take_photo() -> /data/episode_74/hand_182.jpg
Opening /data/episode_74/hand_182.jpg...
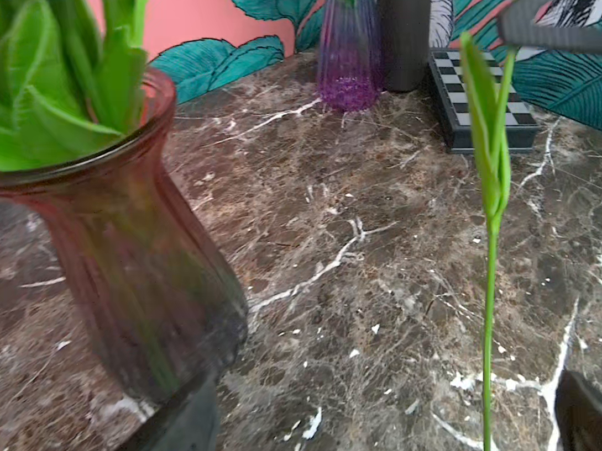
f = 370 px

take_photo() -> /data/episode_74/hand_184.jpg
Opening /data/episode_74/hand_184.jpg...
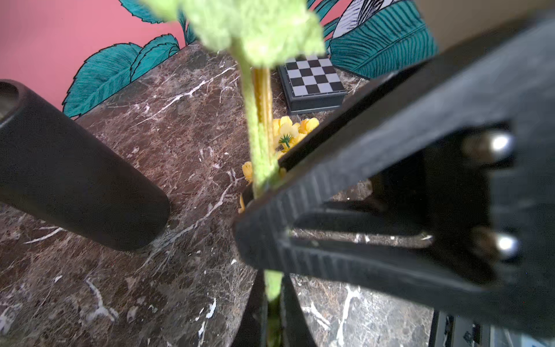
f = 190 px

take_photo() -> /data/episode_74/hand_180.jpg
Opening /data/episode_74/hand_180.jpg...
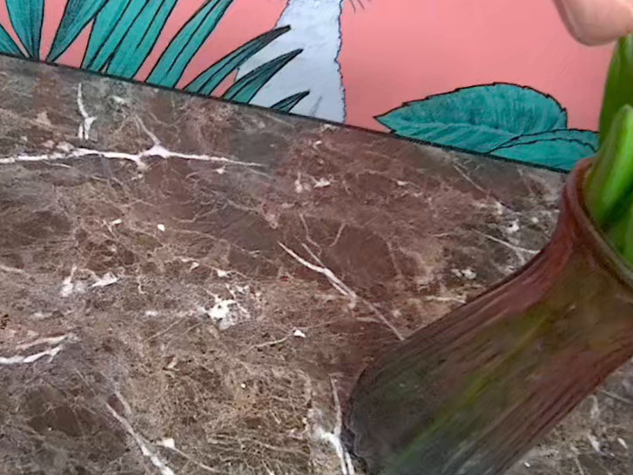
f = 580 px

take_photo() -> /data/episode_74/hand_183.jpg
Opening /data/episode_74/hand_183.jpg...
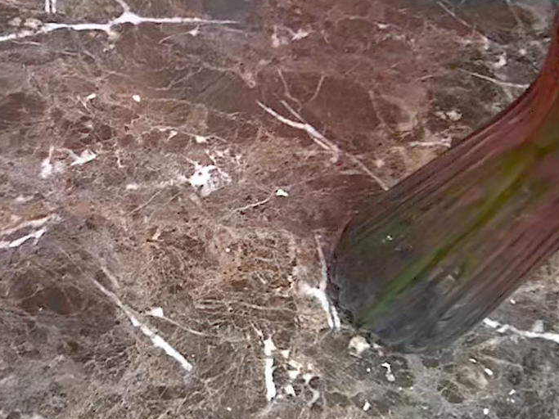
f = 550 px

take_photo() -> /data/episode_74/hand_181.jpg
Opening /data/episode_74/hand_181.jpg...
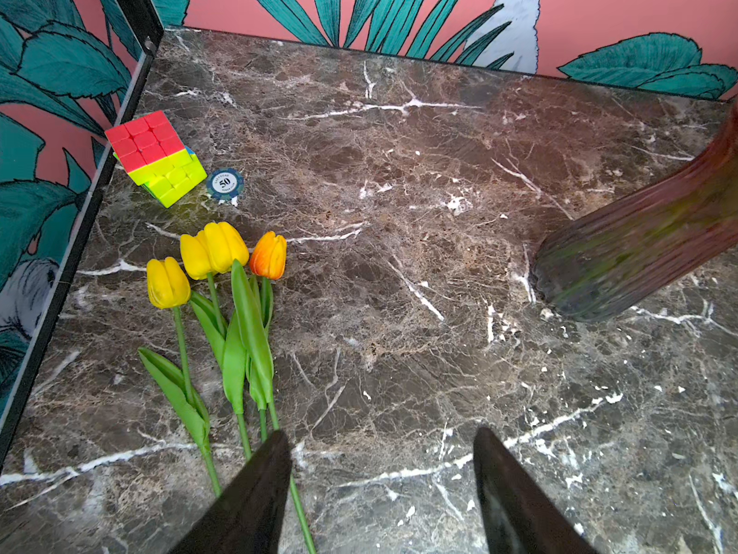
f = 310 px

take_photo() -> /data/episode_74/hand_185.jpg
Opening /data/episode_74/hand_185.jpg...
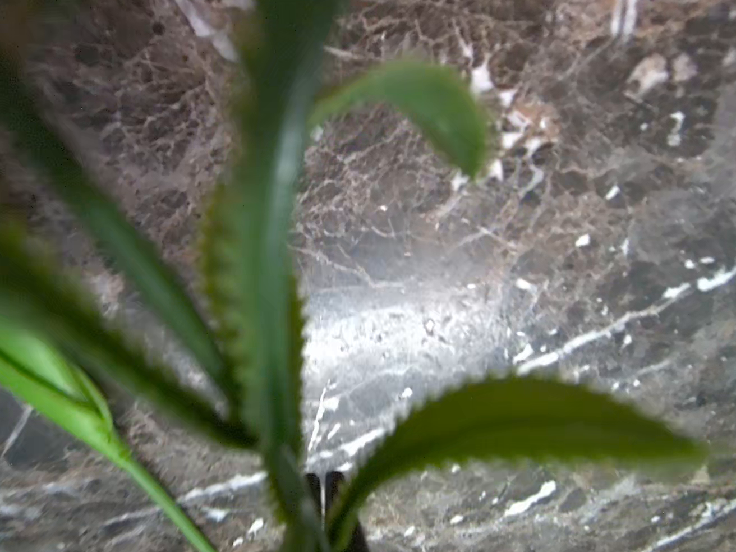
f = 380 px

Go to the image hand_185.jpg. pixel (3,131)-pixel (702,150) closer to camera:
pixel (3,131)
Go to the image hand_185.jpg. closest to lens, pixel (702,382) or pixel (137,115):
pixel (137,115)
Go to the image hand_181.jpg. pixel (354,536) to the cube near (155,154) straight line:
36.7 centimetres
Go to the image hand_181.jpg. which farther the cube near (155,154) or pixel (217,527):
the cube near (155,154)
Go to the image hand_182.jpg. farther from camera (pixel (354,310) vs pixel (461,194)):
pixel (461,194)
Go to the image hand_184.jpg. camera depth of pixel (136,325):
24.5 centimetres
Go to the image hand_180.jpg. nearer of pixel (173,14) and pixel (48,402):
pixel (48,402)
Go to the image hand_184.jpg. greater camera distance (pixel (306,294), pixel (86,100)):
pixel (86,100)
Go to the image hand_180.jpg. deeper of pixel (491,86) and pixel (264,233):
pixel (491,86)
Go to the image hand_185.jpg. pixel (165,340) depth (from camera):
13.1 centimetres
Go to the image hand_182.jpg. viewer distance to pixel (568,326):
31.1 centimetres
